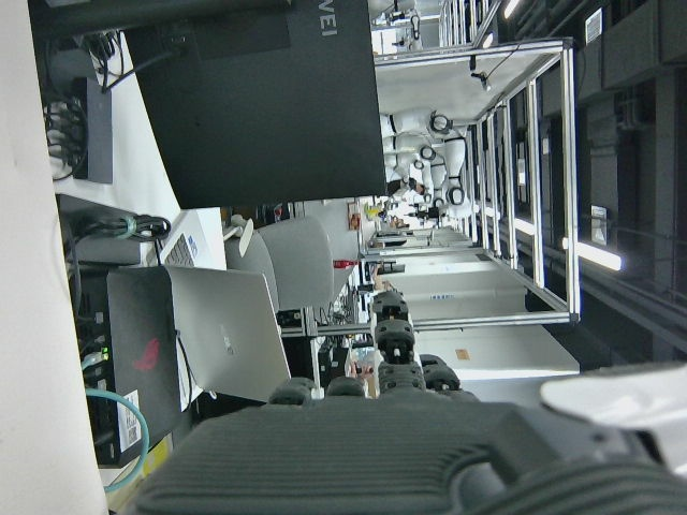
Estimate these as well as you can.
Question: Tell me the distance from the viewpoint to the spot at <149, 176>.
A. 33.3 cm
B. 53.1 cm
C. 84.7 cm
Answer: C.

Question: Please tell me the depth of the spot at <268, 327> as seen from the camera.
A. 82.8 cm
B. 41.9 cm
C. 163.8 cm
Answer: A.

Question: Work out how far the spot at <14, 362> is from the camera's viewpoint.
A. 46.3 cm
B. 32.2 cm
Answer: A.

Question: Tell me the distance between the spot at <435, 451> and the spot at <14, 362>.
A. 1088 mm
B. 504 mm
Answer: B.

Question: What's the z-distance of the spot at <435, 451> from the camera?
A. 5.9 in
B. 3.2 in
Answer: B.

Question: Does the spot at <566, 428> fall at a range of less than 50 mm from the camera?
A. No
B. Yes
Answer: A.

